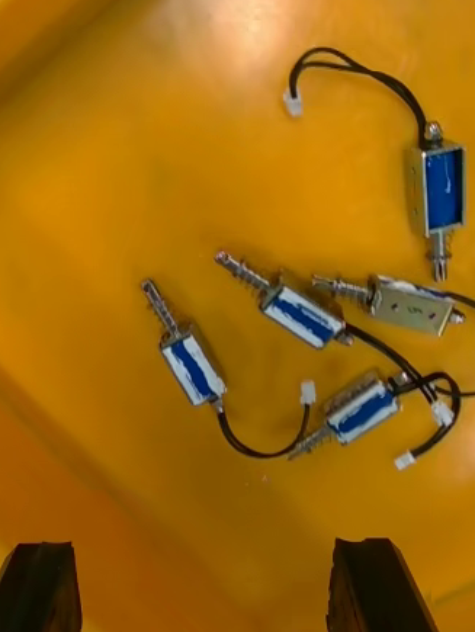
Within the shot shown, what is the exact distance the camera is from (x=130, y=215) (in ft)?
0.684

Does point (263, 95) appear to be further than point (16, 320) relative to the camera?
No

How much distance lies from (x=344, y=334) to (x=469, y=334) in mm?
53

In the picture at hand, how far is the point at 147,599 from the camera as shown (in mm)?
236

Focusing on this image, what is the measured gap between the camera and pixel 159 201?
20.7 centimetres

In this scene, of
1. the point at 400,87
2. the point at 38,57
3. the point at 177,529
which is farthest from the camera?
the point at 177,529

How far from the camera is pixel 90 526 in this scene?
0.231 m

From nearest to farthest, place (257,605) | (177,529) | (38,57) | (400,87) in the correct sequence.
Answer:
(38,57), (400,87), (177,529), (257,605)

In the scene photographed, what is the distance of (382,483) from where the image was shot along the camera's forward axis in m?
0.266

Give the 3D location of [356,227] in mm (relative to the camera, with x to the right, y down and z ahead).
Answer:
(45, -34, 217)

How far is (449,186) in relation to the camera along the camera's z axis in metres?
0.199

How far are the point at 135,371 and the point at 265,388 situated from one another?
2.14 inches

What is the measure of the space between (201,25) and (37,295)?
0.380 ft

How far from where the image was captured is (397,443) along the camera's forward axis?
257 millimetres

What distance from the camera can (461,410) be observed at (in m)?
0.252

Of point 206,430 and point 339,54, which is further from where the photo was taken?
point 206,430

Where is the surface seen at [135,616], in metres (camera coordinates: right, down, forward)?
(-0.040, 0.117, 0.224)

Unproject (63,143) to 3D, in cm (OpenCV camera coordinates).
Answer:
(-6.2, -6.1, 19.6)

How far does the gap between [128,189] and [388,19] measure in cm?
10.6

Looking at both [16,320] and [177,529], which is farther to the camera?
[177,529]

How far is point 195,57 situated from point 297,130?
4.3 centimetres

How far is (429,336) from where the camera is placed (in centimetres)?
23.6
